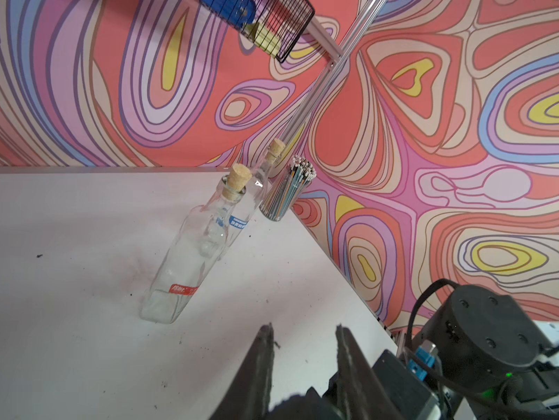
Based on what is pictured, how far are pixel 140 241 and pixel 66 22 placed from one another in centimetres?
32.0

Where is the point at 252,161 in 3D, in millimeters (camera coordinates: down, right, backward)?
(-172, -97, -892)

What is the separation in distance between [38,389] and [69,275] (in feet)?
0.430

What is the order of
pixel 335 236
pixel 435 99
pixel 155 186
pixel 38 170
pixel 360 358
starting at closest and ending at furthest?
pixel 360 358
pixel 38 170
pixel 155 186
pixel 435 99
pixel 335 236

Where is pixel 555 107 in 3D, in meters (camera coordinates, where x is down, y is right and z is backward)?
(-0.214, 0.621, -0.462)

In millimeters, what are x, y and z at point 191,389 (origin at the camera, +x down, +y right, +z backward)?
(236, -121, -347)

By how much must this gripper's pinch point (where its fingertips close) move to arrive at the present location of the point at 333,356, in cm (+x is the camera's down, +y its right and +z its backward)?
(25.4, 11.3, -41.8)

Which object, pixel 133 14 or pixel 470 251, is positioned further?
pixel 470 251

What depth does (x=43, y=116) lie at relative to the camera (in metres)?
0.421

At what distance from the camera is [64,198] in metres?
0.433

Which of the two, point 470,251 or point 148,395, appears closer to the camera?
point 148,395

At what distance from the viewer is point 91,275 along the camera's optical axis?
37.8 cm

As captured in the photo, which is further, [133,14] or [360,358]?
[133,14]

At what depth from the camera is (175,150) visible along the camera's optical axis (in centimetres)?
63.1

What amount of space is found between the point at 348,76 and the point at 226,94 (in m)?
0.399

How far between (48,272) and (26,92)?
254 millimetres

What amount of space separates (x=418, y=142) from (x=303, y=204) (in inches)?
16.81

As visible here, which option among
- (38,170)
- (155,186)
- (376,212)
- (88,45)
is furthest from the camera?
(376,212)

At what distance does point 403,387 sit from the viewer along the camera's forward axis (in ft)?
0.397

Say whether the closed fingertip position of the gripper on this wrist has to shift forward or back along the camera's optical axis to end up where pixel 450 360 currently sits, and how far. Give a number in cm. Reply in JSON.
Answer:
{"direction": "forward", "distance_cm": 7.9}

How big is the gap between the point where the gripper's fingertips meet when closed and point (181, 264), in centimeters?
25.3

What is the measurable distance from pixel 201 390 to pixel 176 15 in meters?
0.571

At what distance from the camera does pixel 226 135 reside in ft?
2.323

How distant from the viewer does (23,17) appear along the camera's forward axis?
33.4cm

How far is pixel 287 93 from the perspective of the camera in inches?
29.26

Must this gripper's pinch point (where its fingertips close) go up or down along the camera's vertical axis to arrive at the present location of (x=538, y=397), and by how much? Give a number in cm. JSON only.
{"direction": "down", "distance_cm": 10.7}

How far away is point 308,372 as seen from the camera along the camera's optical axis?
1.492 feet
